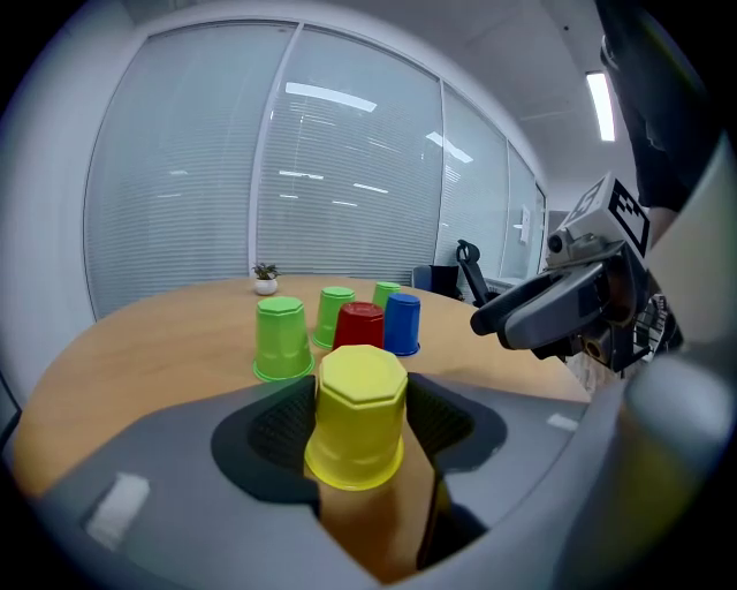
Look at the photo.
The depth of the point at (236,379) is 5.9 inches.
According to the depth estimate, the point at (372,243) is 36.9 inches from the camera.
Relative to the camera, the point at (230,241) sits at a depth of 25.5 inches.
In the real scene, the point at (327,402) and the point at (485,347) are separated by 11.9 inches, point to point.
